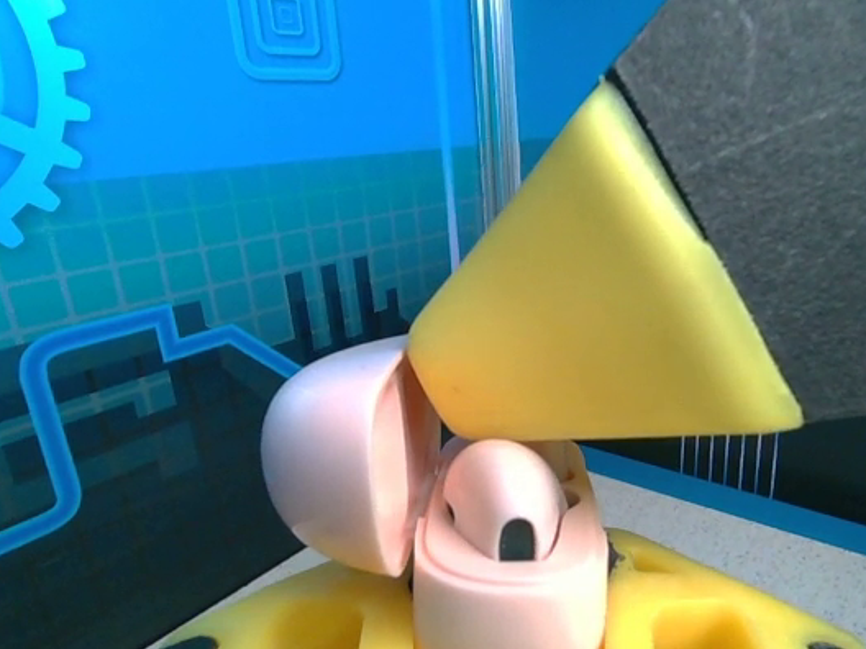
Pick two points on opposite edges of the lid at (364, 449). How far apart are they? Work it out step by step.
Real size ≈ 2.0 cm
Endpoints: (263, 429), (437, 464)
Size in the image = √((437 − 263)² + (464 − 429)²) = 177 px
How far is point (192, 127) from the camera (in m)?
0.543
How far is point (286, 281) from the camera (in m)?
0.633
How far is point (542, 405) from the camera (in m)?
0.066
